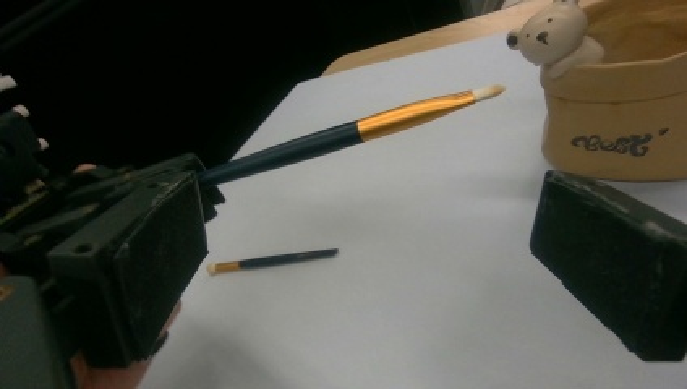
* **the holder near (614,122) camera range:** 16.7 cm
* **the surface at (598,303) observed depth:** 7.1 cm
* **front-most of the surface at (452,185), the surface at (598,208):** the surface at (598,208)
* **the surface at (263,111) camera depth:** 131.2 cm
* **the surface at (389,226) or the surface at (345,51) in front:** the surface at (389,226)
* **measured depth of the surface at (428,294):** 21.3 cm
